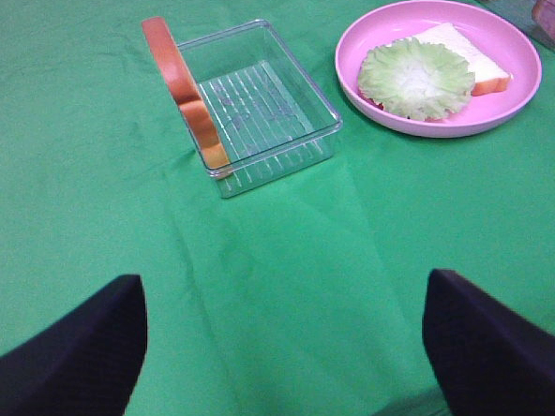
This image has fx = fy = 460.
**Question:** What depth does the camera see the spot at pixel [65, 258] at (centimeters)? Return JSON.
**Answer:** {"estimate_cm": 41.6}

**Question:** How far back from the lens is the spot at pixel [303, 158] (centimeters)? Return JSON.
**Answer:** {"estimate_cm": 44.9}

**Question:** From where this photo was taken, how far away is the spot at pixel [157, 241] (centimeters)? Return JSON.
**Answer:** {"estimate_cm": 41.8}

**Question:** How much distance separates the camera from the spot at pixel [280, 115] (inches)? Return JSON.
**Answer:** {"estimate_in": 19.5}

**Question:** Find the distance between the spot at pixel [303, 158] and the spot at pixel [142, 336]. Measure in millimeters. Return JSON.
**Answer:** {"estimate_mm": 345}

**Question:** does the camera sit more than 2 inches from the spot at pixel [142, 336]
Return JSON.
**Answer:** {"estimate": true}

